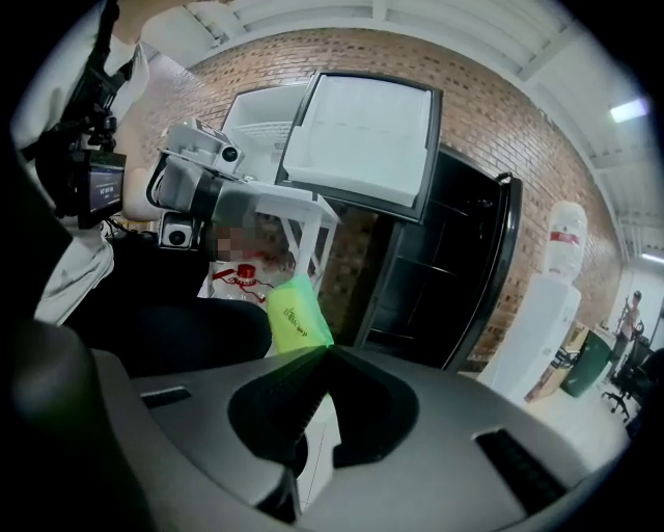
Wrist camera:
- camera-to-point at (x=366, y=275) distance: 83.2 cm
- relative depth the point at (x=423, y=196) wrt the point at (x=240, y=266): -14.9 cm
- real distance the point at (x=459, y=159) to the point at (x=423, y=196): 21.8 cm
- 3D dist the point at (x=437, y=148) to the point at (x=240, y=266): 69.4 cm
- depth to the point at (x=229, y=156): 12.7 cm
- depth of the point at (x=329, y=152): 37.8 cm
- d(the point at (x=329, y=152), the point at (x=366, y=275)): 61.6 cm
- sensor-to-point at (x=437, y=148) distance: 31.6 cm
